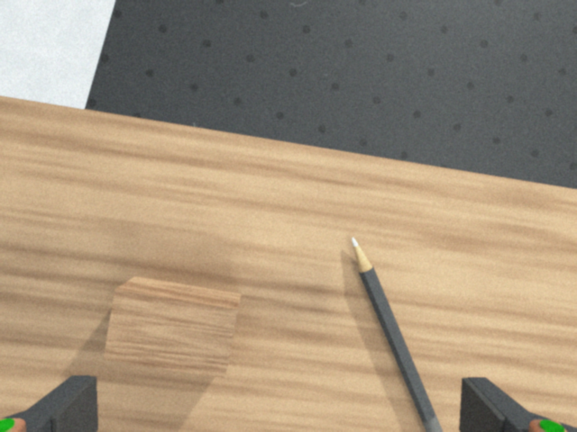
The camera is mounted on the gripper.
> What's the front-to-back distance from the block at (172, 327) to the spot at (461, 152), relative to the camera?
approx. 2.8 cm
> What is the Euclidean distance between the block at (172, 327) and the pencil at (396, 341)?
approx. 10.0 cm
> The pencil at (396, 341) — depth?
approx. 17.8 cm
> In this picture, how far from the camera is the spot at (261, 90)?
approx. 17.5 cm
